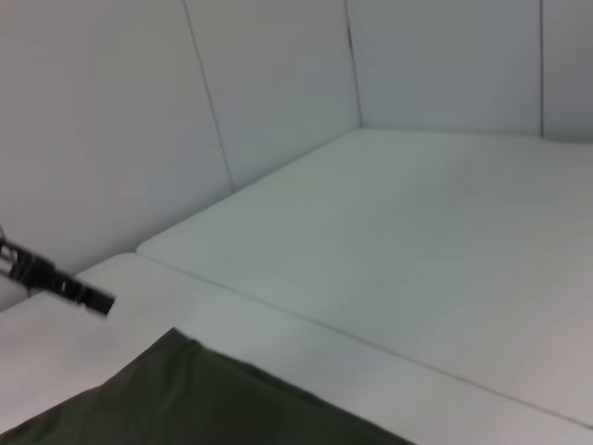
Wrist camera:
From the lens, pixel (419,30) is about 102cm away.
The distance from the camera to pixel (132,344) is 65cm.
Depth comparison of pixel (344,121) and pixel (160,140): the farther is pixel (344,121).
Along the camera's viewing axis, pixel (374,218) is 82cm out.
